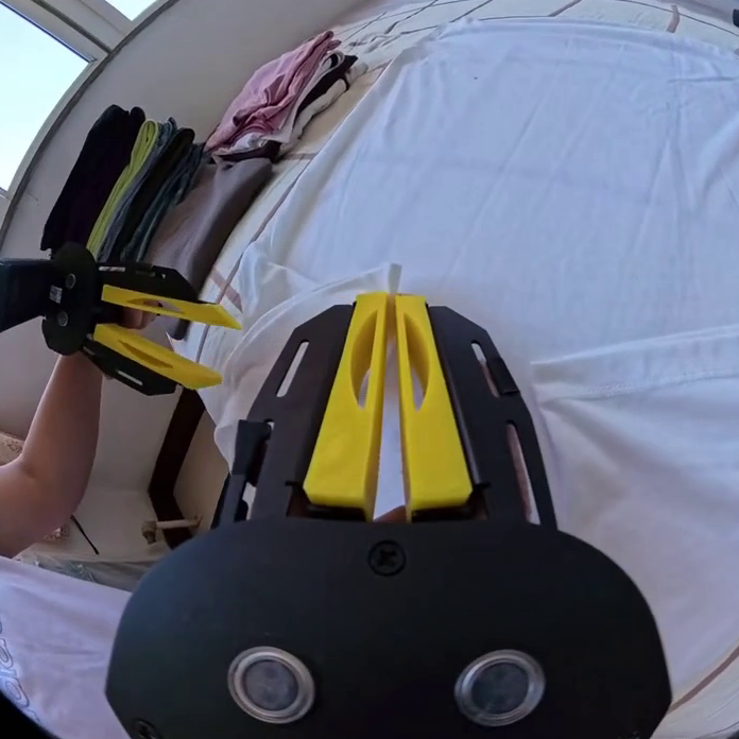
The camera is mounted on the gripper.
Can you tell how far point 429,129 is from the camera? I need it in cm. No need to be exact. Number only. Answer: 21
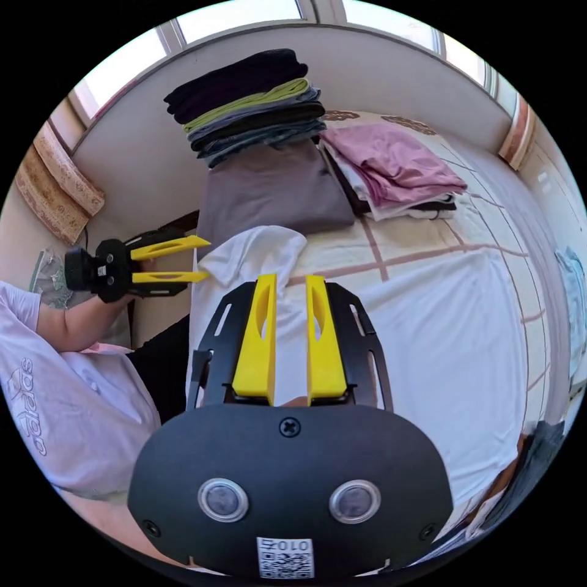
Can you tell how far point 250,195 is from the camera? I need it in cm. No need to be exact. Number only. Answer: 27
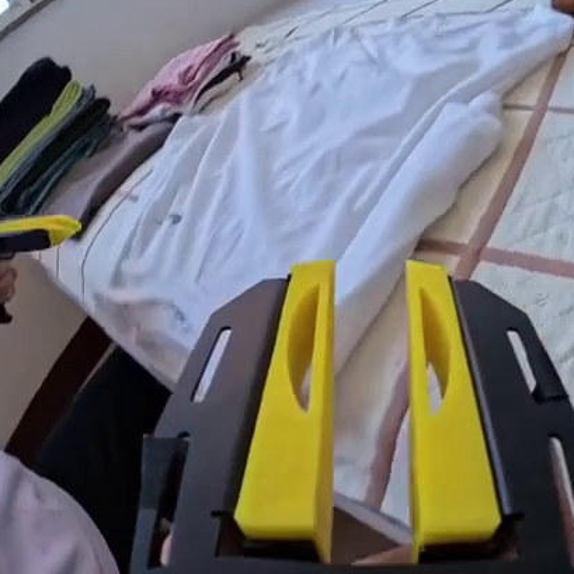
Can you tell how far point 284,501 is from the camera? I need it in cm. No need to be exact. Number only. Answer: 6
